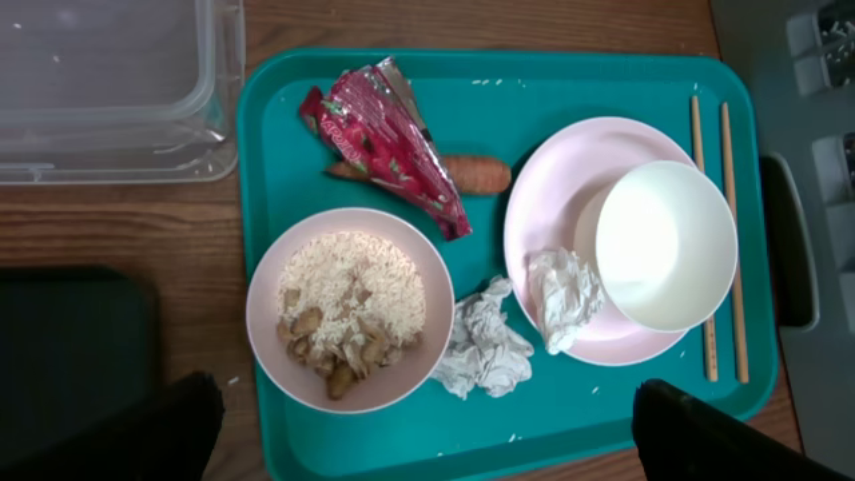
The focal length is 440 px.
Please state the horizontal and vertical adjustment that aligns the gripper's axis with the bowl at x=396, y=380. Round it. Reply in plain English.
In the gripper's own frame, pointing the fingers straight at the bowl at x=396, y=380 calls for a shift of 0.02 metres left and 0.12 metres down.
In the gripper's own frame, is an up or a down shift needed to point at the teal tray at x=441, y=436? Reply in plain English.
For pointing at the teal tray at x=441, y=436, the required vertical shift in gripper coordinates is down.
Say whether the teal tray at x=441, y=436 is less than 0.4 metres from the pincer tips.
Yes
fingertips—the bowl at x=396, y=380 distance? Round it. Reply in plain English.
Measured at the fingertips, my distance to the bowl at x=396, y=380 is 0.18 metres.
